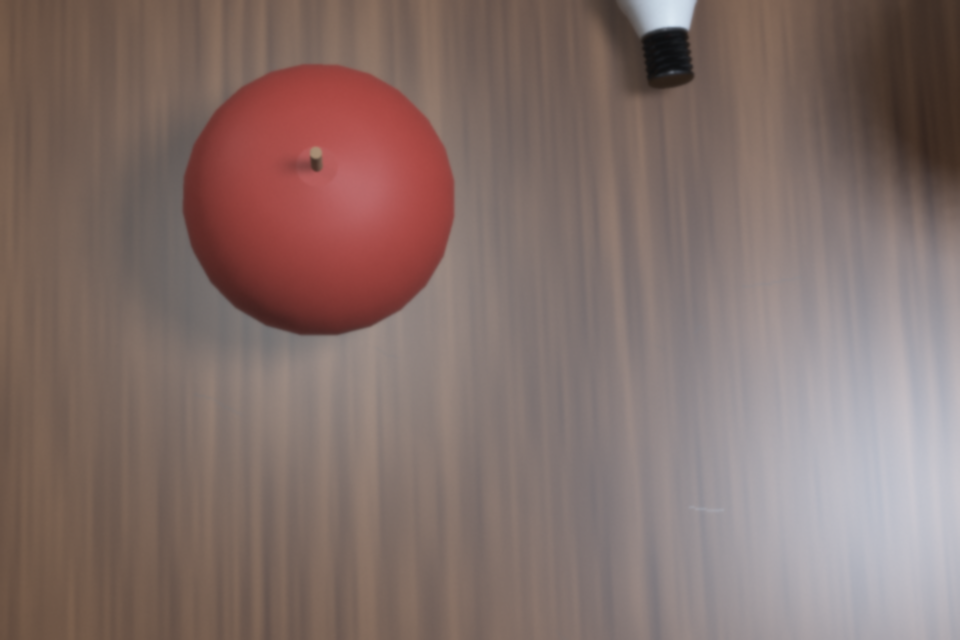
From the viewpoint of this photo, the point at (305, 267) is 37cm away.
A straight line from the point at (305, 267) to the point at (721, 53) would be 13cm long.
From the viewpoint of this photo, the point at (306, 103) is 37cm away.
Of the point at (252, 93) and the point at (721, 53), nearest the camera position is the point at (252, 93).
